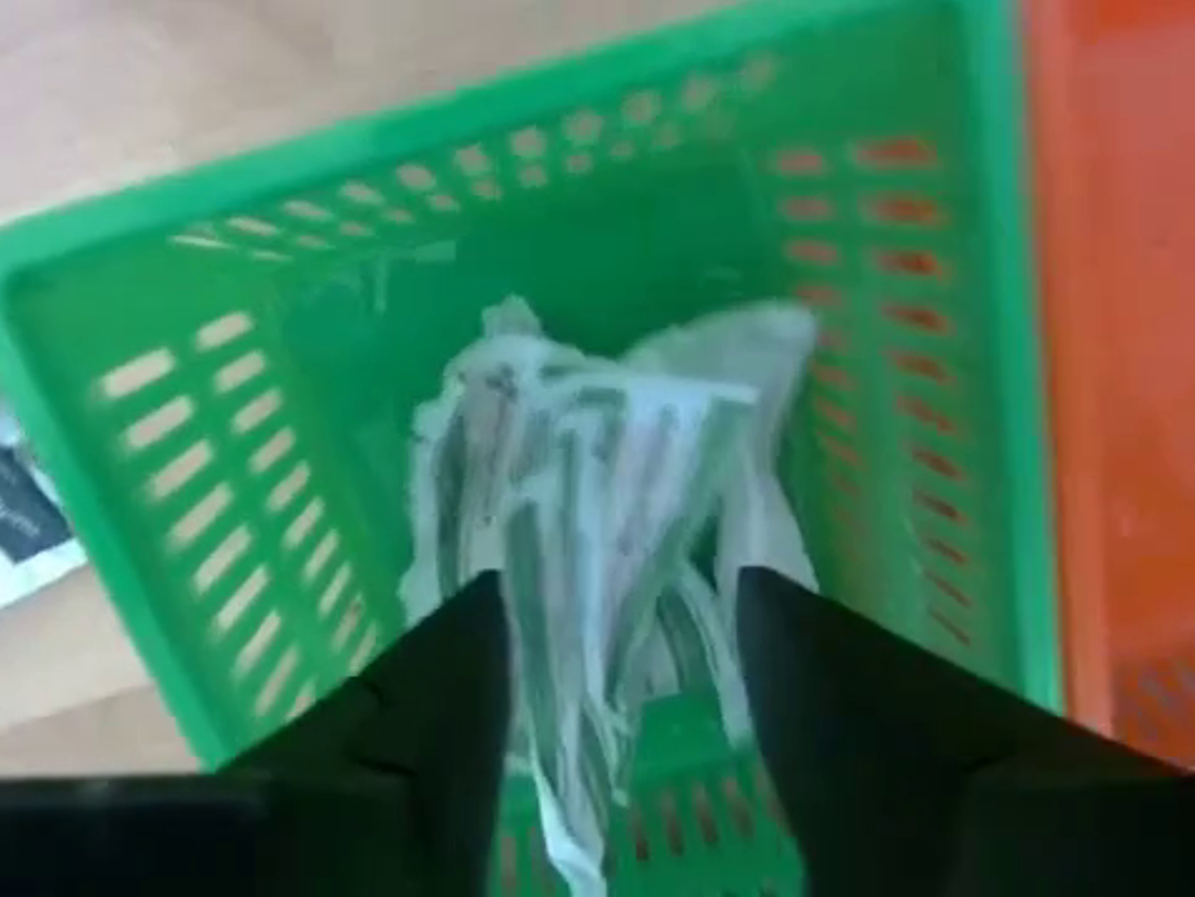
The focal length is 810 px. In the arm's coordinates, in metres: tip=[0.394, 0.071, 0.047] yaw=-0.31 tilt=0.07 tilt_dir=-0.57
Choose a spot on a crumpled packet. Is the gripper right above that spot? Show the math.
Crumpled packet: pixel (597, 507)
Where the gripper would land: (609, 567)
Error right in the picture ≈ -0.002 m
Error up in the picture ≈ 0.010 m
Picture right, in the arm's axes = (cos(yaw), sin(yaw)) = (cos(-0.31), sin(-0.31)) = (0.952, -0.305)
Picture up, in the arm's axes = (-sin(yaw), cos(yaw)) = (0.305, 0.952)
Move = error right · picture right + error up · picture up = -0.002 · (0.952, -0.305) + 0.010 · (0.305, 0.952) = (0.001, 0.010) m
Target = tip + move = (0.394, 0.071) + (0.001, 0.010) = (0.395, 0.081) m
Length of the move = √(0.001² + 0.010²) = 0.010 m
Lined up (within 0.02 m)? 0.010 < 0.02, so yes
